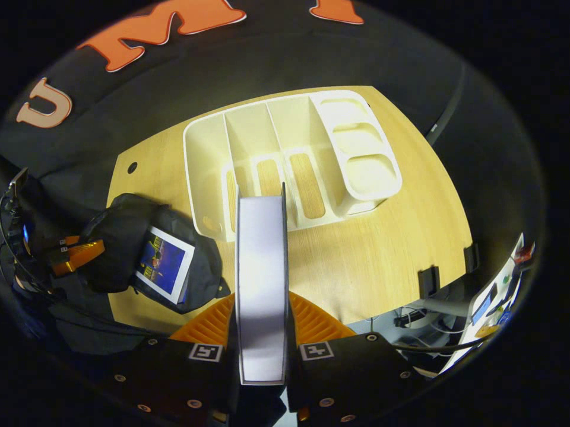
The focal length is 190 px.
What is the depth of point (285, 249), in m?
0.122
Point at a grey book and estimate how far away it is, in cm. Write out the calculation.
Pixel: (260, 278)
Edges: (235, 288), (288, 285)
Apparent size = √((288 - 235)² + (288 - 285)²) = 53 px
Real size ≈ 3.3 cm
Depth = focal length × real size / apparent size = 190 × 3.3 / 53 = 11.8 cm
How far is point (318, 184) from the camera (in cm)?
41.4
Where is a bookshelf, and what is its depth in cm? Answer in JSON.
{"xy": [291, 154], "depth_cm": 45.1}
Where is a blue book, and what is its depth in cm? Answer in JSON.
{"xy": [167, 264], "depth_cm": 40.6}
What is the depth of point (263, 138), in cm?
39.6
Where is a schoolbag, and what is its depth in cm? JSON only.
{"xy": [124, 237], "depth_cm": 35.6}
